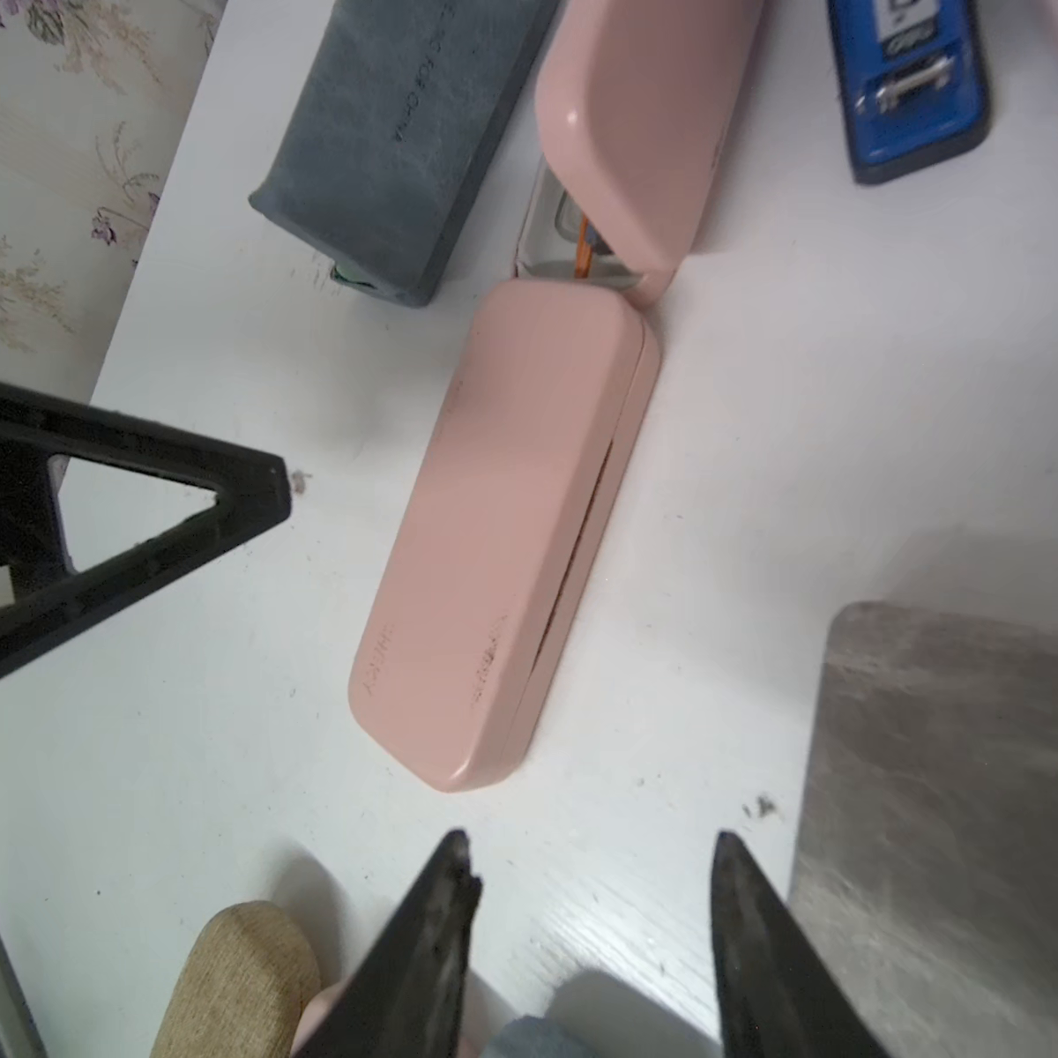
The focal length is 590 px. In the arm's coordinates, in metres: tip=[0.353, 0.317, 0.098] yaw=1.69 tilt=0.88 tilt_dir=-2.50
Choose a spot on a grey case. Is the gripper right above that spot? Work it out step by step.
Grey case: at (1009, 808)
Where the gripper would land: (732, 795)
Gap right in the picture ≈ 0.062 m
Gap up in the picture ≈ 0.006 m, after correcting for the viewing angle (in raw pixels, the point is below the landing spot)
Picture right, in the arm's axes = (cos(yaw), sin(yaw)) = (cos(1.69), sin(1.69)) = (-0.119, 0.993)
Picture up, in the arm's axes = (-sin(yaw), cos(yaw)) = (-0.993, -0.119)
Move = gap right * picture right + gap up * picture up = 0.062 * (-0.119, 0.993) + 0.006 * (-0.993, -0.119) = (-0.013, 0.061) m
New position = tip + move = (0.353, 0.317) + (-0.013, 0.061) = (0.340, 0.378) m
Distance to move = sqrt((-0.013)^2 + 0.061^2) = 0.062 m
Lined up (within 0.02 m)? 0.062 >= 0.02, so no
